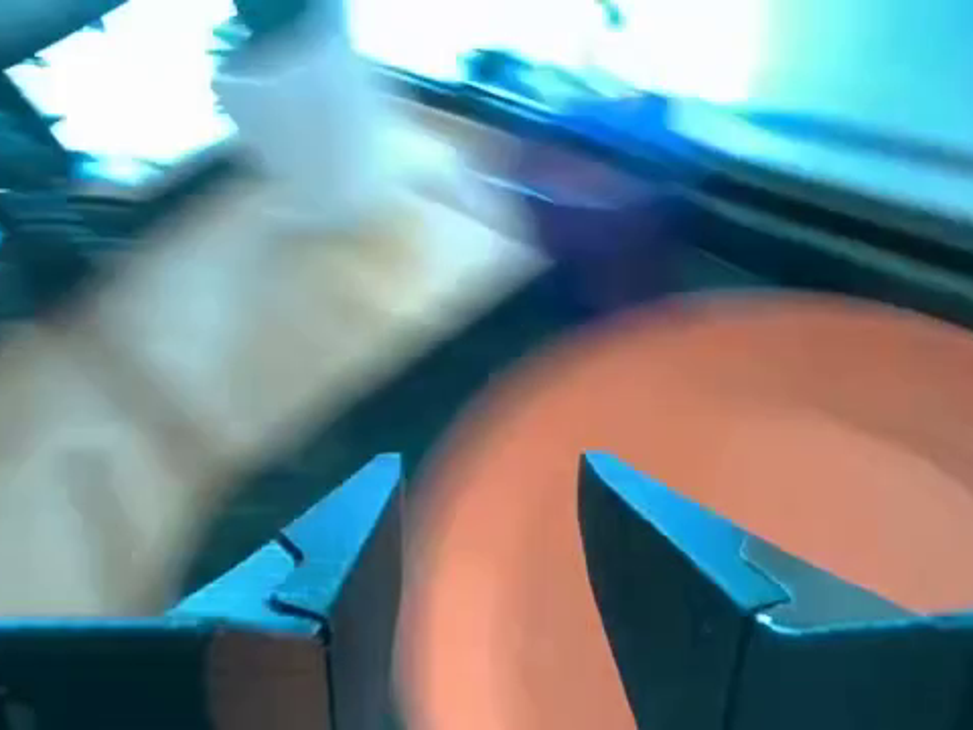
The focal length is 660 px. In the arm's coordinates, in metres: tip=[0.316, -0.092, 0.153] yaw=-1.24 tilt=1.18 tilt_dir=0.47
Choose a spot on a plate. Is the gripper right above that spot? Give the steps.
Plate: pixel (791, 467)
Going straight down, the gripper lands: below the image
Error right in the image ≈ 0.085 m
Error up in the image ≈ 0.094 m
Image right, in the arm's axes = (cos(yaw), sin(yaw)) = (cos(-1.24), sin(-1.24)) = (0.325, -0.946)
Image up, in the arm's axes = (-sin(yaw), cos(yaw)) = (0.946, 0.325)
Move = error right * image right + error up * image up = 0.085 * (0.325, -0.946) + 0.094 * (0.946, 0.325) = (0.117, -0.050) m
New position = tip + move = (0.316, -0.092) + (0.117, -0.050) = (0.433, -0.142) m
Distance to move = sqrt(0.117^2 + (-0.050)^2) = 0.127 m
Lined up (within 0.02 m)? 0.127 >= 0.02, so no
